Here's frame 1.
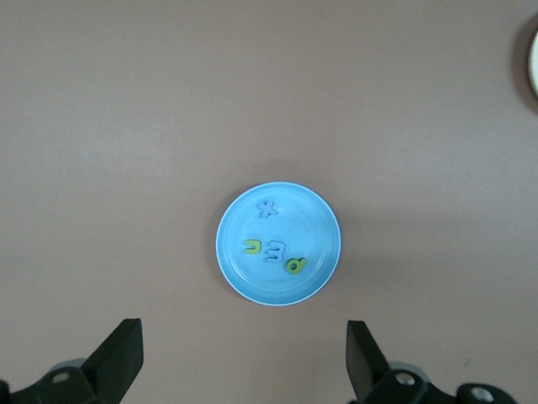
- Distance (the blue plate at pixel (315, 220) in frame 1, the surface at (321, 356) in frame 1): 23.8 centimetres.
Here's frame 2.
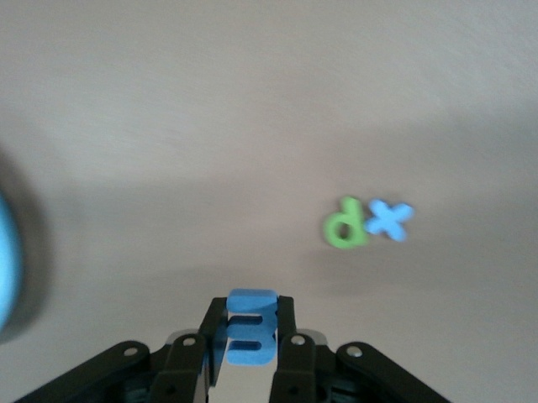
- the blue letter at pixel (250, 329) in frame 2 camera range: 14.7 centimetres.
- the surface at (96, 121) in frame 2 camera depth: 22.0 centimetres.
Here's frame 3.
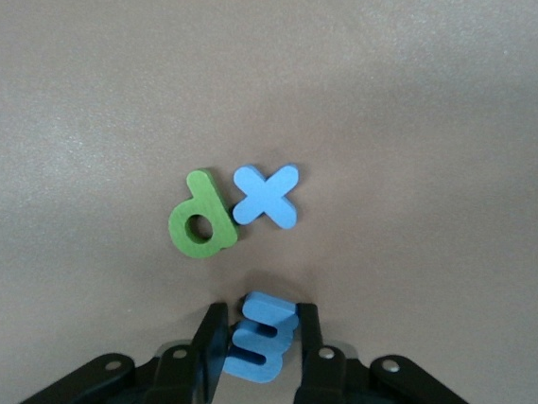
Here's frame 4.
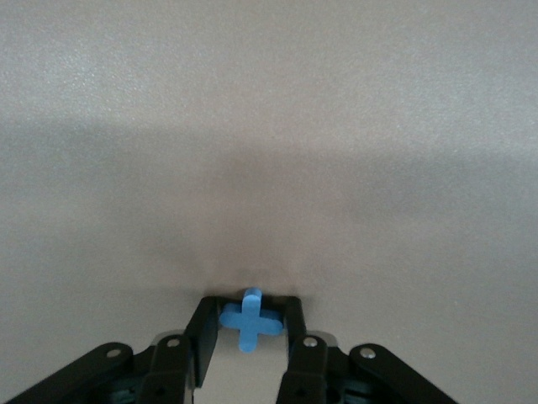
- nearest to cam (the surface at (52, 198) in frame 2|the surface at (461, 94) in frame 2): The surface at (461, 94) in frame 2.
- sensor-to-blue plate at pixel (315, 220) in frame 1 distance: 57.5 centimetres.
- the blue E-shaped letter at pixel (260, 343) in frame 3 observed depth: 14.8 centimetres.
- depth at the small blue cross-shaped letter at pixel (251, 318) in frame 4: 14.5 centimetres.
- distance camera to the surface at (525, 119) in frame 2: 19.2 centimetres.
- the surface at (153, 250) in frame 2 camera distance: 23.6 centimetres.
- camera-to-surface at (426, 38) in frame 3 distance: 13.0 centimetres.
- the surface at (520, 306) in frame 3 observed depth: 14.9 centimetres.
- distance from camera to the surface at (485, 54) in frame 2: 18.7 centimetres.
